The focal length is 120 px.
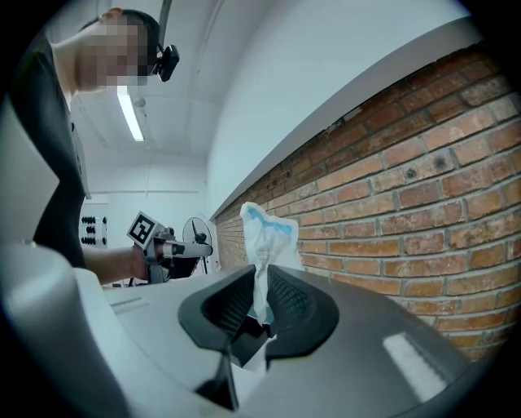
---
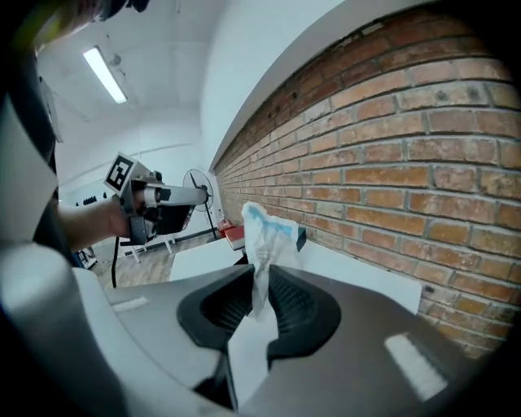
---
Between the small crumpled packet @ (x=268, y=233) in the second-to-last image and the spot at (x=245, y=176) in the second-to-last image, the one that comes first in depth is the small crumpled packet @ (x=268, y=233) in the second-to-last image.
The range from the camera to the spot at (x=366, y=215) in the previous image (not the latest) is 295 millimetres.
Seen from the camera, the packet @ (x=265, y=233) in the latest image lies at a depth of 116 millimetres.
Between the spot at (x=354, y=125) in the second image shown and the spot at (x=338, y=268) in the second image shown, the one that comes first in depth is the spot at (x=354, y=125) in the second image shown.
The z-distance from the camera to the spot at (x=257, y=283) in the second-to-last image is 101 millimetres.
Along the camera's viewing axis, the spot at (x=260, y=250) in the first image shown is 110 millimetres out.
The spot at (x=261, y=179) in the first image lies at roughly 825 millimetres from the camera.
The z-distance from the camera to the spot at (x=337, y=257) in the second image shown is 381 millimetres.
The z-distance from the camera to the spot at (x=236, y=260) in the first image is 1416 millimetres.
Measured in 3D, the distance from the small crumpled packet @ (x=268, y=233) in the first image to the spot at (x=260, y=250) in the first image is 18 millimetres.
